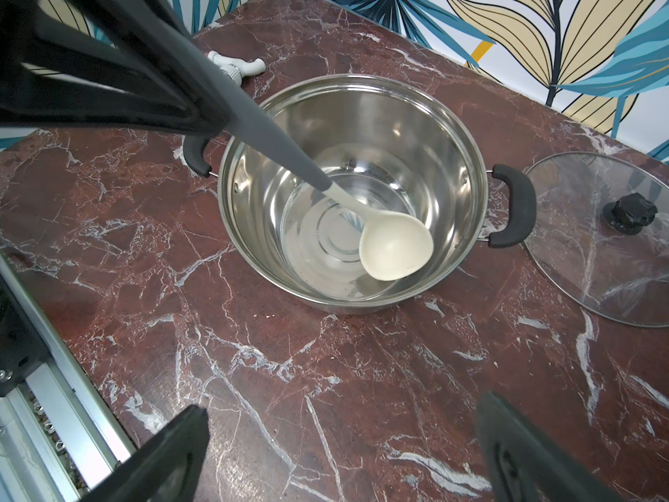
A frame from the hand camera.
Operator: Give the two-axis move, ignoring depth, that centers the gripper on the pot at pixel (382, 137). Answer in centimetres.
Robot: 5.0 centimetres to the right / 4.4 centimetres up.
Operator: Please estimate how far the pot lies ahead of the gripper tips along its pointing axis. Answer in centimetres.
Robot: 31.9 centimetres.
